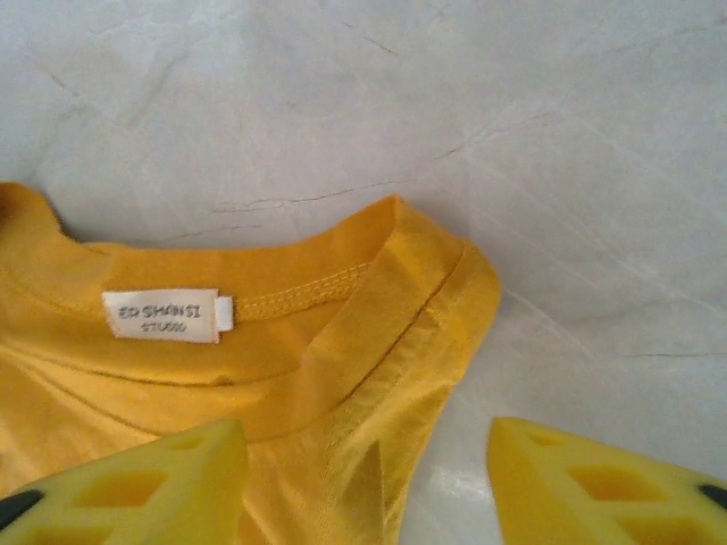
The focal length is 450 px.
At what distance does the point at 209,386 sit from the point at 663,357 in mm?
126

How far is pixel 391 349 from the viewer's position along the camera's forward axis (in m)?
0.11

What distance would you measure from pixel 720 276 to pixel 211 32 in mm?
164

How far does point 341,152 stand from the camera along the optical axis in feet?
0.45

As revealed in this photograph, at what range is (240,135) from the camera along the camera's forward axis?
15.1 cm

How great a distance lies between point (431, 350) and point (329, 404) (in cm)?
3.0

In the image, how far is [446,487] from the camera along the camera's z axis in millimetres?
138

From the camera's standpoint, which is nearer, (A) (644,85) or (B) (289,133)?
(A) (644,85)

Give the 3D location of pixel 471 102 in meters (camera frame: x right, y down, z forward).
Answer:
(0.031, -0.046, 0.120)

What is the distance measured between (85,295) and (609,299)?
16.2 centimetres

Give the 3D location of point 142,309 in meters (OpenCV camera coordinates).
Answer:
(-0.070, 0.012, 0.145)

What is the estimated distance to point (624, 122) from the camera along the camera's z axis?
4.23 inches

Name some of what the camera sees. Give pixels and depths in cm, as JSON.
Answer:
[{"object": "collar", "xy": [298, 298], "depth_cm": 13.5}]

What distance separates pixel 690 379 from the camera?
0.11 metres

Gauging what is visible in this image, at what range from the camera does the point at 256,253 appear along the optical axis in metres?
0.14

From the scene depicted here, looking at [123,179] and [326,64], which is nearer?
[326,64]

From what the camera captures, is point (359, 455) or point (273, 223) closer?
point (359, 455)

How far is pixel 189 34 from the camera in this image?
153 millimetres
